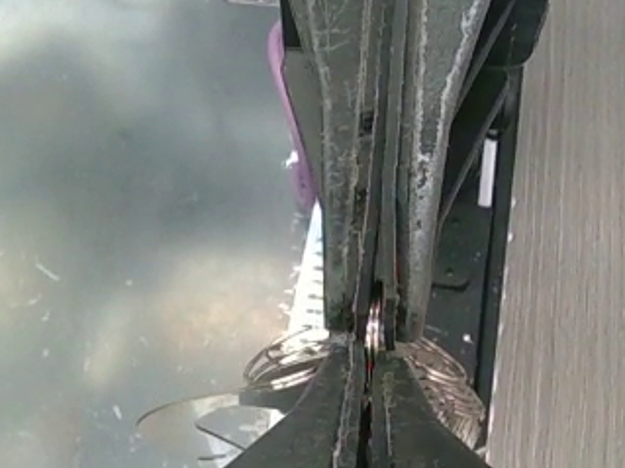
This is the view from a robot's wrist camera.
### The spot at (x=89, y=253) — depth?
Around 565 mm.

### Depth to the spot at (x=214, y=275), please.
Around 545 mm.

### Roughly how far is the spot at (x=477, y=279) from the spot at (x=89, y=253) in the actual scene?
Around 276 mm.

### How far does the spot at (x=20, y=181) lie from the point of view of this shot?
Around 601 mm.

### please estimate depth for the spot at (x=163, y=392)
Around 510 mm.

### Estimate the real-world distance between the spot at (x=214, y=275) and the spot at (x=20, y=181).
Around 175 mm.

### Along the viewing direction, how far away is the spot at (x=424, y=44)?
Around 129 mm.

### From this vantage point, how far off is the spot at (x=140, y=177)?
Around 591 mm.

